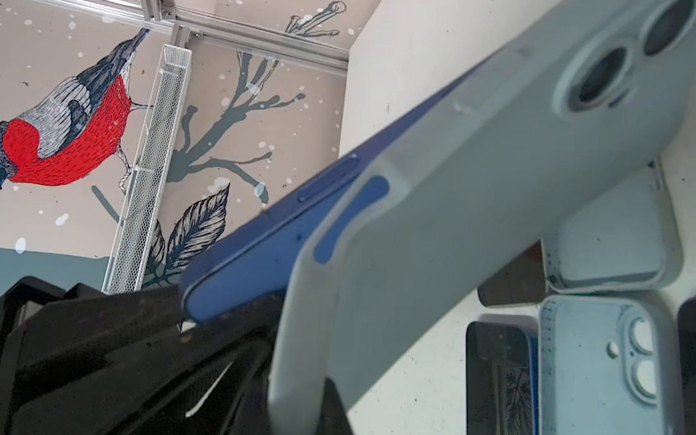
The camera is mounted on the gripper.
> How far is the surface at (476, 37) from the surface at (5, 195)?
Around 79.8 cm, point to point.
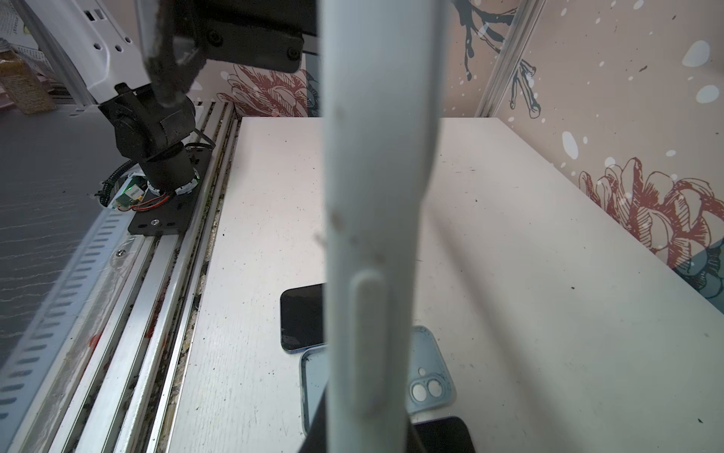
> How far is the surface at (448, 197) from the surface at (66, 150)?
Around 68.9 cm, point to point.
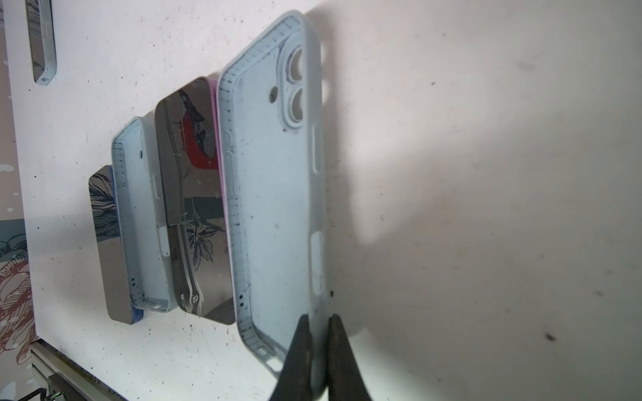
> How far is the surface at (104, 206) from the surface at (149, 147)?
Around 10.8 cm, point to point.
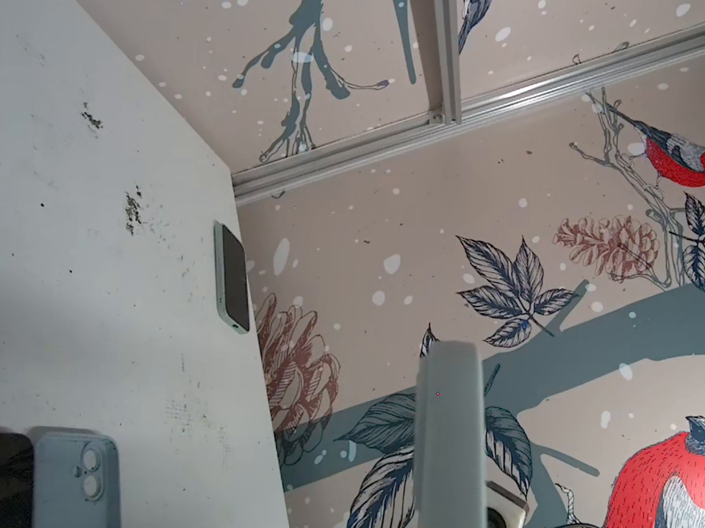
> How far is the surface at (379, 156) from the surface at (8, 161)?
Around 59.6 cm, point to point.
